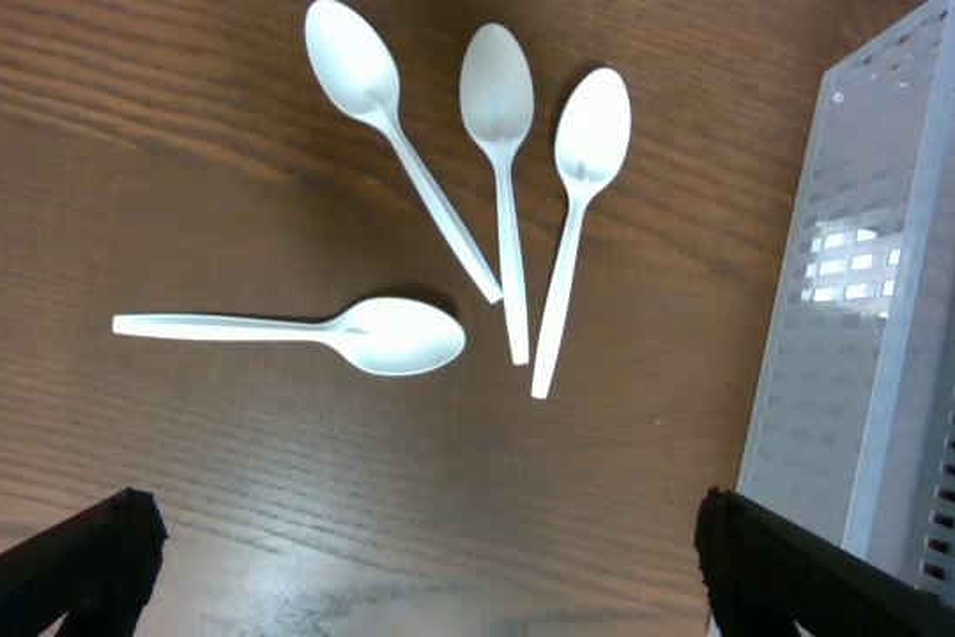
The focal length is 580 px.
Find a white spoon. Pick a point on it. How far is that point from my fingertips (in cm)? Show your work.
Where the fingertips would meet: pixel (418, 522), depth ~ 9.5 cm
White spoon: pixel (397, 337), depth ~ 28.1 cm
Ahead = object depth - fingertip depth = 28.1 - 9.5 = 18.6 cm
Right of the fingertips ~ -1.2 cm
Down from the fingertips ~ -2.5 cm
Distance = sqrt(ahead**2 + right**2 + down**2) = sqrt(18.6**2 + (-1.2)**2 + (-2.5)**2) = 18.8 cm
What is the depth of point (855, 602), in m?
0.061
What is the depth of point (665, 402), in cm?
30.3
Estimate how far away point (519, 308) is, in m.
0.295
